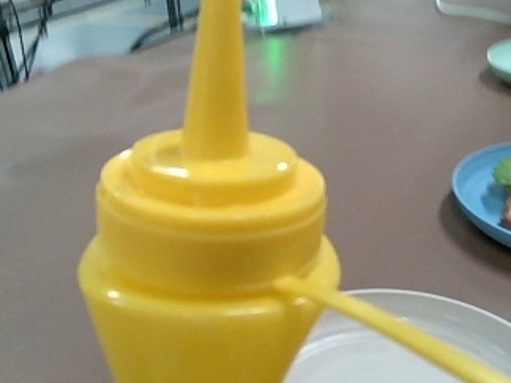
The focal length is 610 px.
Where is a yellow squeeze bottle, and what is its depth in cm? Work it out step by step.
Position in the image: (212, 210)
Opposite edges: (97, 228), (311, 322)
Size in pixels = √((311 − 97)² + (322 − 228)²) = 234 px
Real size ≈ 3.6 cm
Depth = focal length × real size / size in pixels = 610 × 3.6 / 234 = 9.4 cm
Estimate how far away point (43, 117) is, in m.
0.806
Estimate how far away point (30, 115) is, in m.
0.816
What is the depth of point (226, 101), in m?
0.092
